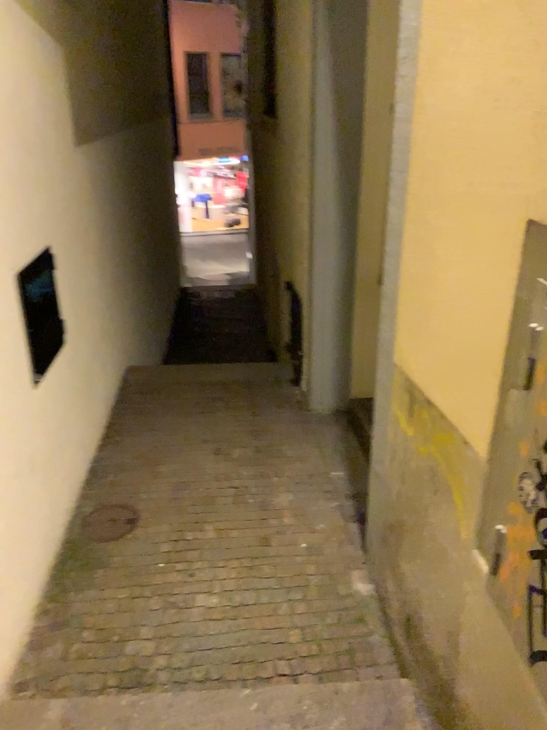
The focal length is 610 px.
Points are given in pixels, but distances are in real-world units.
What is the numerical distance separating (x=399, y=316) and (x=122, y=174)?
10.0ft

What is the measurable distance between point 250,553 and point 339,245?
1.89m

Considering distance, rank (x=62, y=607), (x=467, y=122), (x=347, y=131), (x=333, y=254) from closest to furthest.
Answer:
(x=467, y=122) < (x=62, y=607) < (x=347, y=131) < (x=333, y=254)

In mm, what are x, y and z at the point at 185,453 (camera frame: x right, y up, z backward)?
(-524, -579, -3650)

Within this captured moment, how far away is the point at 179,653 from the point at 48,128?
230 centimetres

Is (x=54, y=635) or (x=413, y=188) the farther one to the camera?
(x=54, y=635)

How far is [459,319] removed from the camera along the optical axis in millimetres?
1572

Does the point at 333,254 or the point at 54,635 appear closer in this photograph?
the point at 54,635

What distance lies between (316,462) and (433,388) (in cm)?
183

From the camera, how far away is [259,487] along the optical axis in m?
3.32

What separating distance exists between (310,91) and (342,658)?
309cm

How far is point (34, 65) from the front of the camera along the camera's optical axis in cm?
255

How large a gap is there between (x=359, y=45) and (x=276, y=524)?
256 cm

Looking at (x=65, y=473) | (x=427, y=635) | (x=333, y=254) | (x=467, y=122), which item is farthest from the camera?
(x=333, y=254)

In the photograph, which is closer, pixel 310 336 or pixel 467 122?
pixel 467 122

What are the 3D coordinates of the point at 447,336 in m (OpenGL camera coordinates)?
(0.48, 0.06, -1.66)

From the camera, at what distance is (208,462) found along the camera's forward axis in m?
3.56

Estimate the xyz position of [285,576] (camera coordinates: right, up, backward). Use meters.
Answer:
(0.06, -0.97, -2.69)

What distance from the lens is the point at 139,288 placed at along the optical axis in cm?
490

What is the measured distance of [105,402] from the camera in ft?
12.6

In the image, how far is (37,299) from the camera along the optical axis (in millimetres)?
2455

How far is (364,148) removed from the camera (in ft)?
11.3

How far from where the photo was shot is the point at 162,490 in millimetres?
3301
